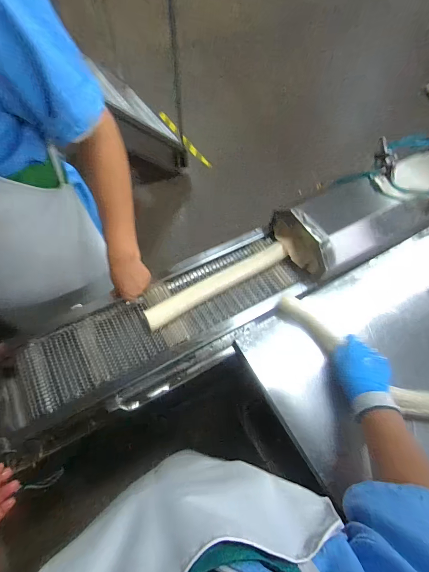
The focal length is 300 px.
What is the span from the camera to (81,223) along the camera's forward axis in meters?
0.66

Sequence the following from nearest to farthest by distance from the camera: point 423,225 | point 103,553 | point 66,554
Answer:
point 103,553 → point 66,554 → point 423,225

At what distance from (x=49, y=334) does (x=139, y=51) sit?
2.05 m

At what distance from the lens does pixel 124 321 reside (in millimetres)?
658

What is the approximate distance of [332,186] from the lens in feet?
2.79

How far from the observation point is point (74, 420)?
1.911ft

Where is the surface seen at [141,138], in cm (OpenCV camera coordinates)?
(-46.8, -94.1, 190.2)

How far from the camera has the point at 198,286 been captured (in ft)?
2.24

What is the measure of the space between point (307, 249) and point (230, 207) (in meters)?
1.83

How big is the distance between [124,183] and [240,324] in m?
0.36

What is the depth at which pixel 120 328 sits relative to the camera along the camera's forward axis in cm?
65.1

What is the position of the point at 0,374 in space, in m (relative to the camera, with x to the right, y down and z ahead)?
(-0.519, 0.215, 0.723)

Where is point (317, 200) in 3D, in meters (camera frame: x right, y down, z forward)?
(0.311, -0.259, 0.899)

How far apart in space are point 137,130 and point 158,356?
1.73 metres

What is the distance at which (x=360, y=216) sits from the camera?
785 mm

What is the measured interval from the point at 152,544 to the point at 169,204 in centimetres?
195.1

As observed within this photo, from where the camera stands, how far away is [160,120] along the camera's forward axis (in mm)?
1935

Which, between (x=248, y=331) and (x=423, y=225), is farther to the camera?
(x=423, y=225)

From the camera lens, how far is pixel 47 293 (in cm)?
74.8

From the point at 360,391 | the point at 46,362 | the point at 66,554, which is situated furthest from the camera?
the point at 46,362

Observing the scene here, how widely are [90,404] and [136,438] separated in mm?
244

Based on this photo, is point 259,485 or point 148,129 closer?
point 259,485
